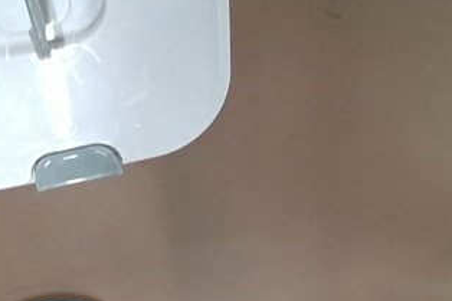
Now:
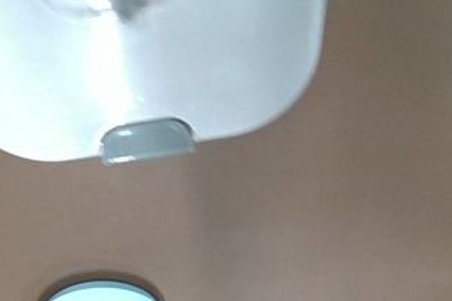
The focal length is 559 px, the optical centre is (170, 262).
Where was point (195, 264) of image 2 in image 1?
[144, 281]
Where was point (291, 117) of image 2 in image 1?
[222, 135]
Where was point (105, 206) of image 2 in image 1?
[51, 230]
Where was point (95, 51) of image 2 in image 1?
[19, 85]
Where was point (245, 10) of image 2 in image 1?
[156, 42]
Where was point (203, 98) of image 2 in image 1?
[127, 124]
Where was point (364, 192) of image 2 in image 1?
[299, 201]
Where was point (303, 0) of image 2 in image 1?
[209, 31]
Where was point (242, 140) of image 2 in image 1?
[178, 159]
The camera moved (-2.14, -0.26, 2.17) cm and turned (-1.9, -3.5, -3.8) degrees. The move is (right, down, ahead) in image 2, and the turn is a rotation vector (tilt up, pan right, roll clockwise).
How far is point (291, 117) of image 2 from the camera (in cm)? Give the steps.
Match in image 1: (222, 135)
Lens distortion: small
Corrected for the turn = (222, 135) rotated by (1.9, 3.5, 3.8) degrees = (266, 119)
Parallax in x = 266 - 291 = -25 px
Pixels from centre = 266 - 170 = 96 px
Depth = (focal length * move right - pixels from centre * move ahead) / parallax = (559 * (-2.14) - 96 * 2.17) / (-25) = (-1196.26 - 208.32) / (-25) = -1404.58 / (-25) = 56.2 cm
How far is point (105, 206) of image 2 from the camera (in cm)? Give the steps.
Match in image 1: (51, 230)
Lens distortion: small
Corrected for the turn = (51, 230) rotated by (1.9, 3.5, 3.8) degrees = (89, 205)
Parallax in x = 89 - 105 = -16 px
Pixels from centre = 89 - 170 = -81 px
Depth = (focal length * move right - pixels from centre * move ahead) / parallax = (559 * (-2.14) - (-81) * 2.17) / (-16) = (-1196.26 - (-175.77)) / (-16) = -1020.49 / (-16) = 63.8 cm
